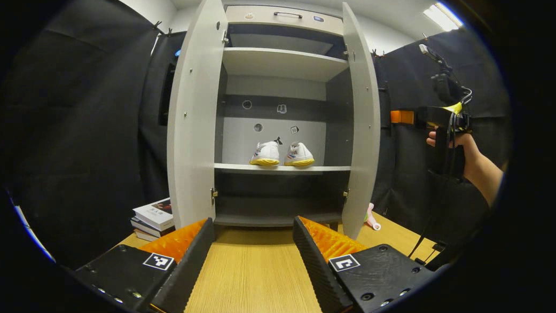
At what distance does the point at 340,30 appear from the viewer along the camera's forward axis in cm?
53.7

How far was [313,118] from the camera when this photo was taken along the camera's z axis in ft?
2.610

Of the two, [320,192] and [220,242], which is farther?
[320,192]

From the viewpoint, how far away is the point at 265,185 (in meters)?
0.847

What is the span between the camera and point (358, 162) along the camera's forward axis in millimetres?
510

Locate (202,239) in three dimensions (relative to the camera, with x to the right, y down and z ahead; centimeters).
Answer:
(-5.8, 7.8, 11.3)

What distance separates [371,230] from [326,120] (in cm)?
61.8

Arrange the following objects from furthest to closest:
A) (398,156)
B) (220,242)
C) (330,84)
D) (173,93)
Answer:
(398,156) → (330,84) → (220,242) → (173,93)

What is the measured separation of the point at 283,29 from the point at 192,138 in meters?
0.644

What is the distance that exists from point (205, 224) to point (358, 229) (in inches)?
19.77

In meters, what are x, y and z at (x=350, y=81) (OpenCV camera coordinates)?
(0.276, -0.305, 0.533)

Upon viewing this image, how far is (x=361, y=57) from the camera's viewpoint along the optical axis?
42.0 centimetres

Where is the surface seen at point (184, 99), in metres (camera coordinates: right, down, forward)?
(-0.181, -0.126, 0.280)

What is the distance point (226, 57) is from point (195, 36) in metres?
0.312

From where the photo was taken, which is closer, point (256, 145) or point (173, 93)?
point (173, 93)

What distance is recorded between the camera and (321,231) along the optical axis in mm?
127

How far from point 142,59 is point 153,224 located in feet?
3.503

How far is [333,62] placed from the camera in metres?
0.546

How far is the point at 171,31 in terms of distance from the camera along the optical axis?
778 millimetres

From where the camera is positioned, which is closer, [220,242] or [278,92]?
[220,242]

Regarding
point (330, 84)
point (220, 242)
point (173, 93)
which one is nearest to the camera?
point (173, 93)

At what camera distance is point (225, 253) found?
0.495 meters

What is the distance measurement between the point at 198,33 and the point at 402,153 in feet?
4.280
